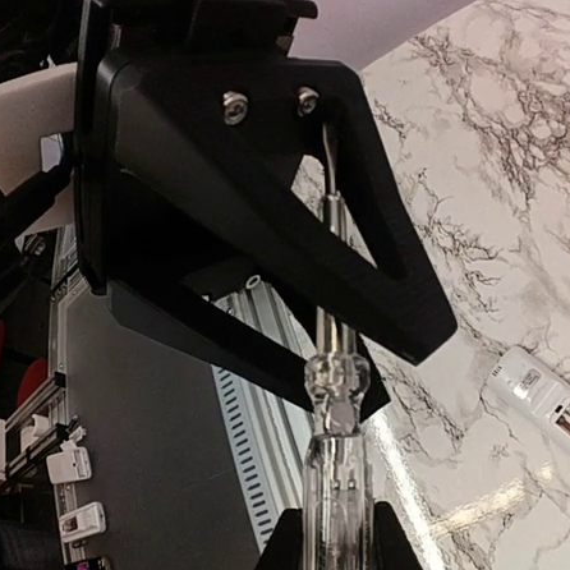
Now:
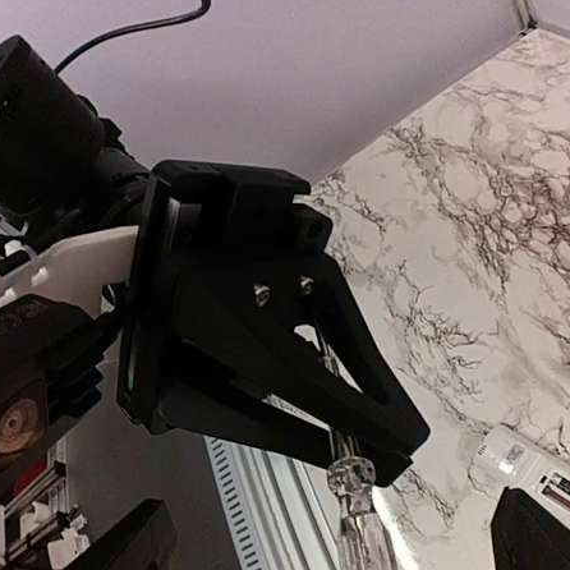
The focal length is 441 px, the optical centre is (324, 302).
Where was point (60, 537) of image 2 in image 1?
[59, 450]
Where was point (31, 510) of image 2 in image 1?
[31, 423]
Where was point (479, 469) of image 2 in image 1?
[493, 392]
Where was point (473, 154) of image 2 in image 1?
[502, 66]
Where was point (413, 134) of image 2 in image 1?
[438, 43]
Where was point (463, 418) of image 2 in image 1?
[478, 336]
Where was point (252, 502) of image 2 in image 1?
[253, 413]
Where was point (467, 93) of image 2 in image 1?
[498, 7]
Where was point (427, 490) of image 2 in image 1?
[436, 409]
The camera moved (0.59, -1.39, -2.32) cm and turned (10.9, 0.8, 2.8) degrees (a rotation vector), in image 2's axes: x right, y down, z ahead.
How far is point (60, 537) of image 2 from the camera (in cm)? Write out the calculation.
Same point in image 1: (59, 450)
Lens distortion: too large to triangulate
Depth by eye: about 59.8 cm
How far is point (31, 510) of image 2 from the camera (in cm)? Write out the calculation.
Same point in image 1: (31, 423)
Lens distortion: too large to triangulate
Depth by eye: about 68.4 cm
